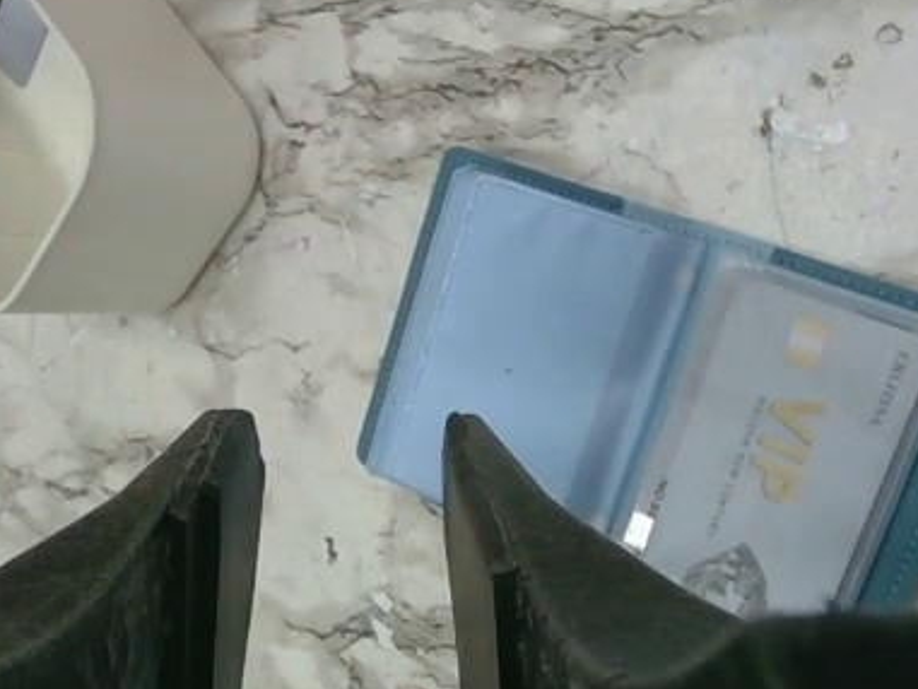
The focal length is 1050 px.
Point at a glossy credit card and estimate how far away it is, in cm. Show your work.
Location: (750, 526)
Endpoints: (681, 417), (893, 499)
Size in pixels = √((893 − 681)² + (499 − 417)²) = 227 px
Actual size ≈ 5.3 cm
Depth = focal length × actual size ÷ size in pixels = 1050 × 5.3 ÷ 227 = 24.5 cm
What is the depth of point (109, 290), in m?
0.38
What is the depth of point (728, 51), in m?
0.28
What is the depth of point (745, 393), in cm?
26.3
